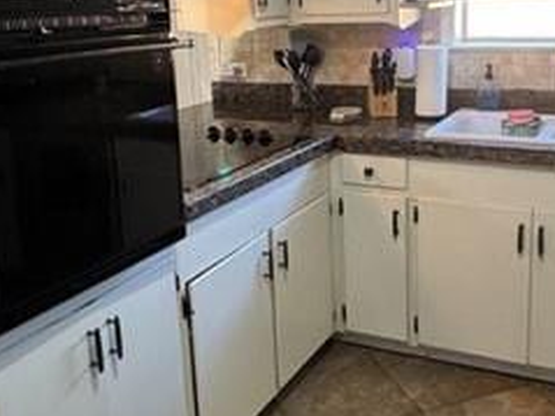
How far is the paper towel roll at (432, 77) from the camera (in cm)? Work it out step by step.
Endpoints: (434, 43), (430, 120)
True size ≈ 32.4 cm
Apparent size = sqrt((434 - 430)^2 + (120 - 43)^2) = 77 px
Focal length ≈ 720 px
Distance from the camera = focal length * true size / apparent size = 720 * 32.4 / 77 = 303.0 cm
